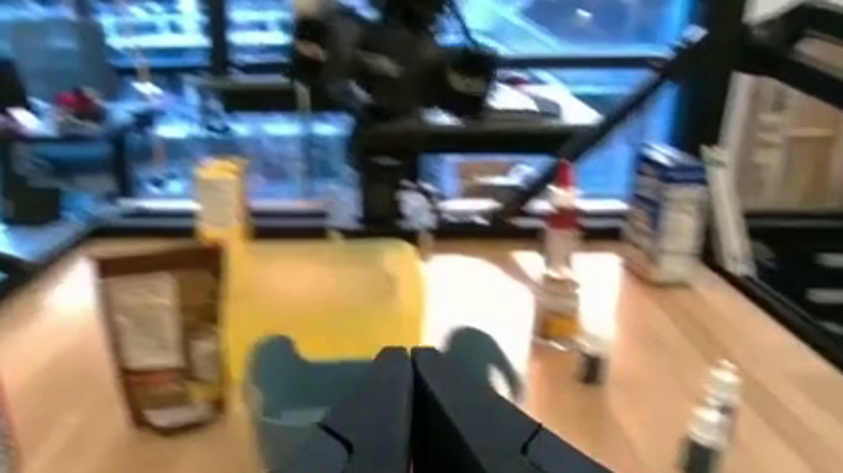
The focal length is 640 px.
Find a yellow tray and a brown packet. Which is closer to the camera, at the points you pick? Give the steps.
Yellow tray: pixel (311, 274), depth: about 56.2 cm
Brown packet: pixel (159, 286), depth: about 38.6 cm
Comparison: 38.6 < 56.2
Closer to the camera: brown packet
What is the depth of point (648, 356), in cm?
49.9
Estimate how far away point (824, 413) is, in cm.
42.3
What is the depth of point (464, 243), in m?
0.756
